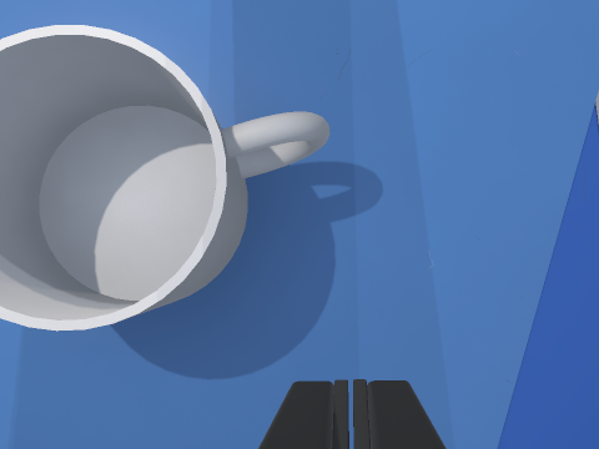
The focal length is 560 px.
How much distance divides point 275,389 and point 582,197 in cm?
16.7

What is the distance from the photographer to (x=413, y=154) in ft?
0.832

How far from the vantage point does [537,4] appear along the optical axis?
0.850ft

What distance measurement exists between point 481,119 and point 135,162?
0.515ft

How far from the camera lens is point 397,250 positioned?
0.251 m

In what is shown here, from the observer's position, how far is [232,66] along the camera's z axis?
25.5cm

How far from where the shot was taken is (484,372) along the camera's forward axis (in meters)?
0.248

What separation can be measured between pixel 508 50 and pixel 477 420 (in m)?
0.172

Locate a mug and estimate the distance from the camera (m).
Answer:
(92, 177), 0.247 m

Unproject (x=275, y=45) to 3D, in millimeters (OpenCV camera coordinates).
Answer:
(-11, -82, 256)

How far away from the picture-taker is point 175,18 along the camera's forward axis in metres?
0.256

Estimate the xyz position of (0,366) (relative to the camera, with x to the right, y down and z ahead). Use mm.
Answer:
(-126, 60, 246)

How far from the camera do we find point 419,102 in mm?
255

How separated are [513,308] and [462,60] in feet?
0.385

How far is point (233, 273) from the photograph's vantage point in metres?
0.249
